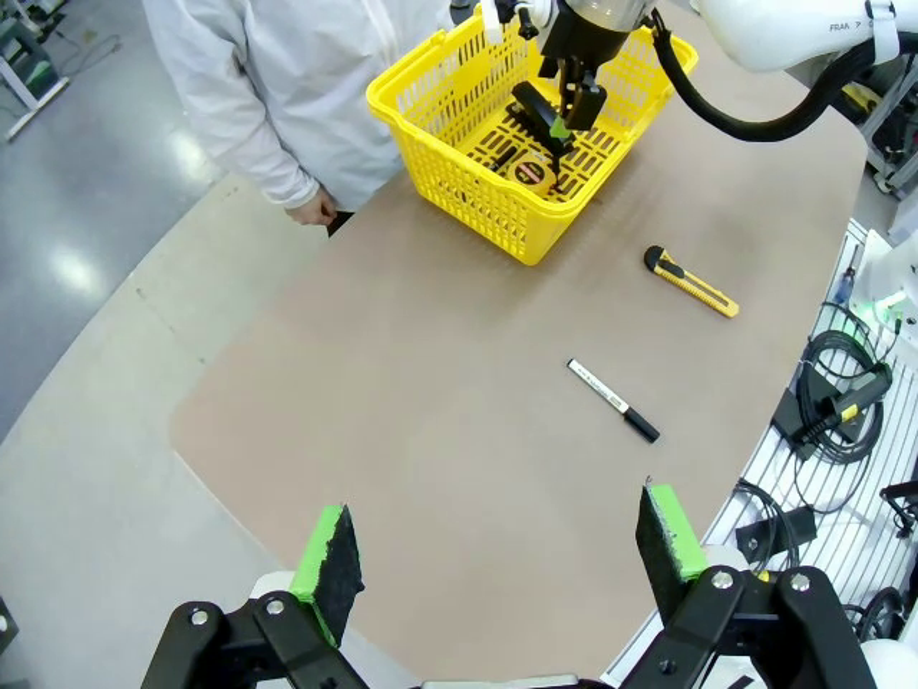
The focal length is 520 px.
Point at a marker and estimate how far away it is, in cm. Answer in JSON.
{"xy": [600, 388], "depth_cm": 58.6}
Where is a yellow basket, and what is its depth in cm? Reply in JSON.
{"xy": [445, 96], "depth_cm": 59.1}
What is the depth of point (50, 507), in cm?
135.4
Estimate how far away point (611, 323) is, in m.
0.617
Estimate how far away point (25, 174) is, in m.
1.830
